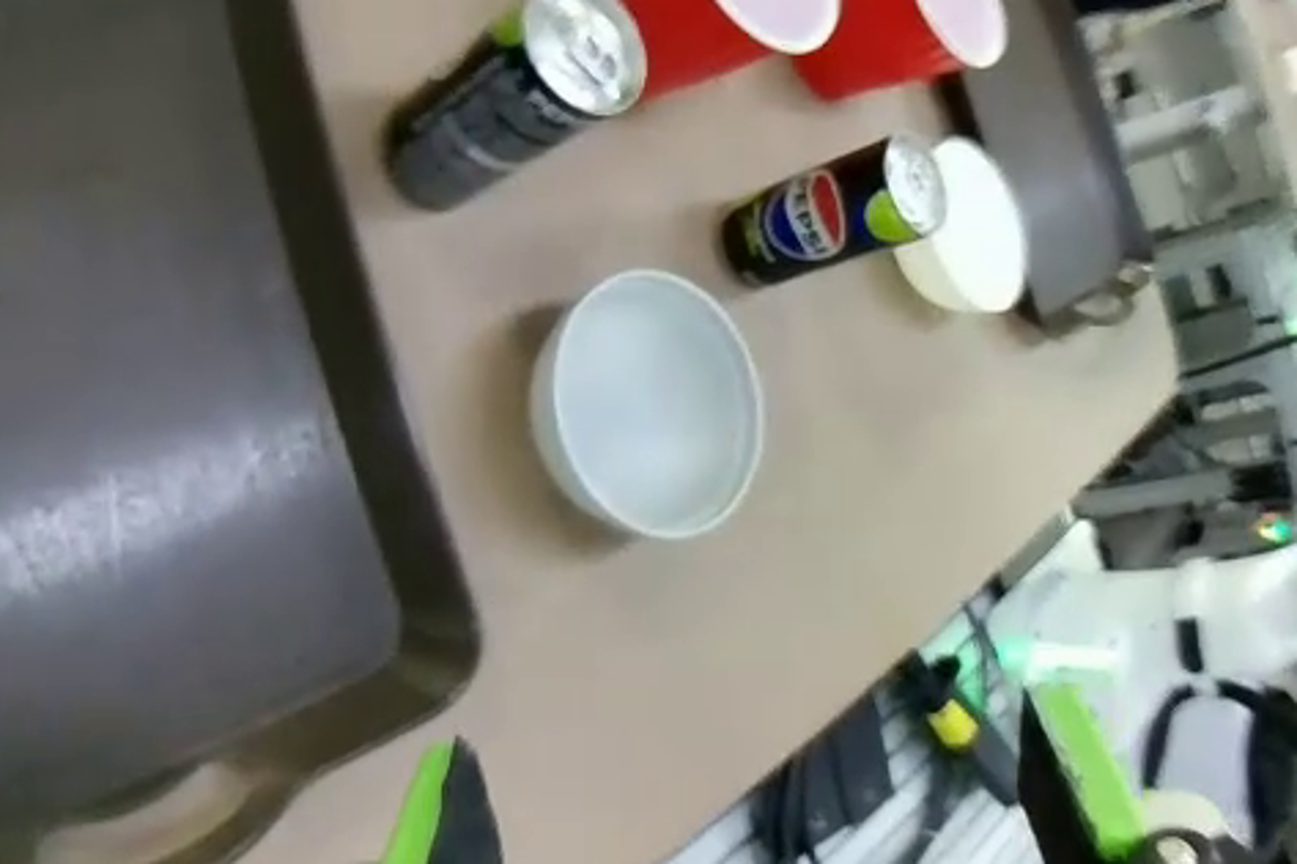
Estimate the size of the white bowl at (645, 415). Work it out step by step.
True size ≈ 12.0 cm
Opposite edges: (645, 272), (645, 536)
Size in pixels = 536 - 272 = 264 px
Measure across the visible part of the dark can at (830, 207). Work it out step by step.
True size ≈ 4.7 cm
Opposite edges: (817, 168), (848, 259)
Size in pixels = √((848 - 817)² + (259 - 168)²) = 96 px
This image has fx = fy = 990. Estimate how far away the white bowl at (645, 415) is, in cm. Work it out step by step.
Depth = focal length × true size / size in pixels = 990 × 12.0 / 264 = 45.0 cm
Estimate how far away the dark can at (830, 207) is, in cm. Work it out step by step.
Depth = focal length × true size / size in pixels = 990 × 4.7 / 96 = 48.5 cm
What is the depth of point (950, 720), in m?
0.757
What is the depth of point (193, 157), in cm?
35.0
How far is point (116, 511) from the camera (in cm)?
30.6
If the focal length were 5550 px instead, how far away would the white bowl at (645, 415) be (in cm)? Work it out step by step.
Depth = focal length × true size / size in pixels = 5550 × 12.0 / 264 = 252.3 cm
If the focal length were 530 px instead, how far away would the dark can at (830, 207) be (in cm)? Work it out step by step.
Depth = focal length × true size / size in pixels = 530 × 4.7 / 96 = 25.9 cm
